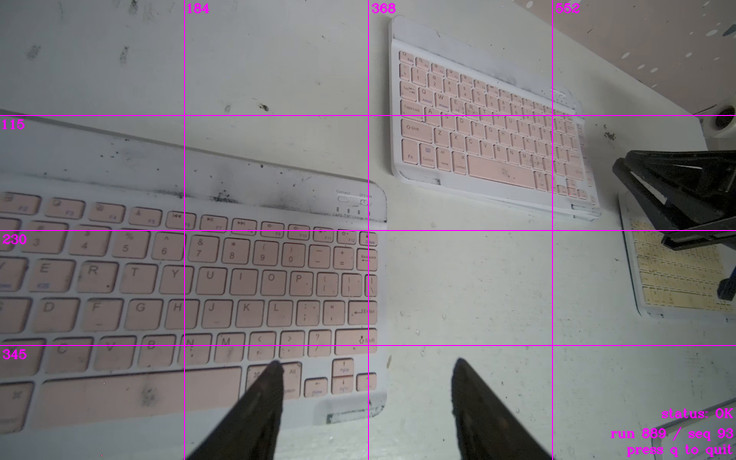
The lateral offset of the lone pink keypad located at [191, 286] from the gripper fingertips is 95mm left.
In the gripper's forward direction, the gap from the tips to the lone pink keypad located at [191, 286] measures 49mm.
